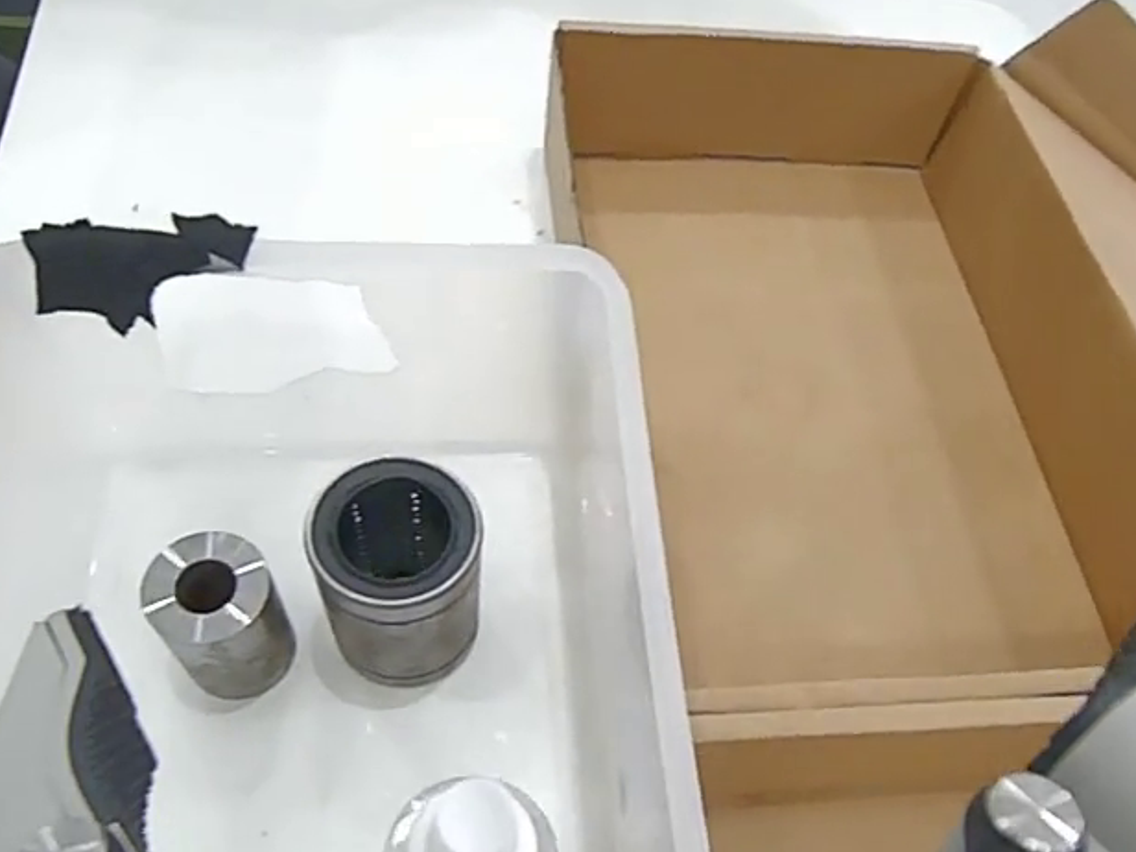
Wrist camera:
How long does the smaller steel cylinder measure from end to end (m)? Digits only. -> 0.059
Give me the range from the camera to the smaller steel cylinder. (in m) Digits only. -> 0.264
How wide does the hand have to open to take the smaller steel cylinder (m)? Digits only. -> 0.037
